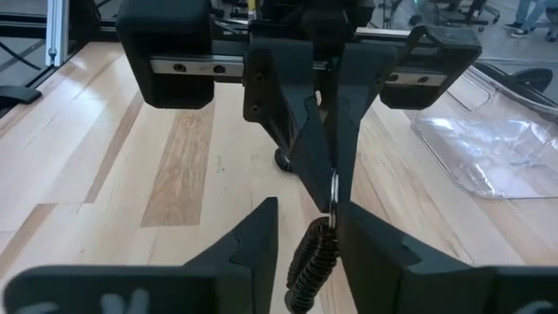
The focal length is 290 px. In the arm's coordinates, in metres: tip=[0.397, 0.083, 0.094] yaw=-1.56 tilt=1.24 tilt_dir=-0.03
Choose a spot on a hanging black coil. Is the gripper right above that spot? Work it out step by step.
Hanging black coil: pixel (313, 255)
Going straight down, the gripper lands at: (301, 238)
Gap right in the picture ≈ 0.005 m
Gap up in the picture ≈ -0.007 m
Picture right, in the arm's axes = (cos(yaw), sin(yaw)) = (cos(-1.56), sin(-1.56)) = (0.011, -1.000)
Picture up, in the arm's axes = (-sin(yaw), cos(yaw)) = (1.000, 0.011)
Move = gap right · picture right + gap up · picture up = 0.005 · (0.011, -1.000) + (-0.007) · (1.000, 0.011) = (-0.007, -0.005) m
New position = tip + move = (0.397, 0.083) + (-0.007, -0.005) = (0.390, 0.078) m
Length of the move = √((-0.007)² + (-0.005)²) = 0.009 m
Lined up (within 0.02 m)? 0.009 < 0.02, so yes
